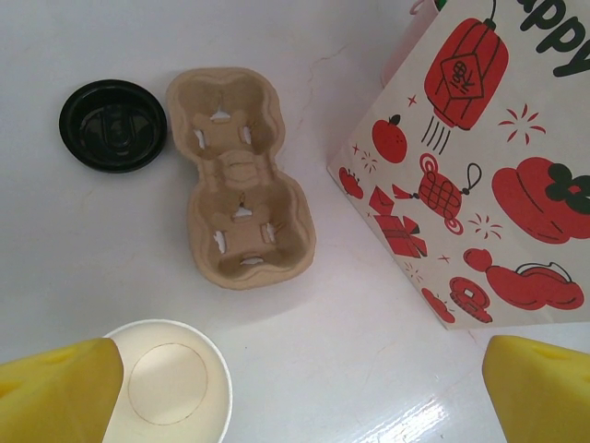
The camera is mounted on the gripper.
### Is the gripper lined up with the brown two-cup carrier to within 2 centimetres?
no

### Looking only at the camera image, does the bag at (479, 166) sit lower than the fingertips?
No.

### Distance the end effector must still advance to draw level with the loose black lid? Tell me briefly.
It's 27.8 centimetres.

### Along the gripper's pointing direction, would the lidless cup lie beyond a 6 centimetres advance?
yes

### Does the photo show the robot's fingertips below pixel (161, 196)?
Yes.

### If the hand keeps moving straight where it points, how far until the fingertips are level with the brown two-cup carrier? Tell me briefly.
It's 23.5 centimetres.

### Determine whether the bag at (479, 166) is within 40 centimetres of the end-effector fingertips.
yes

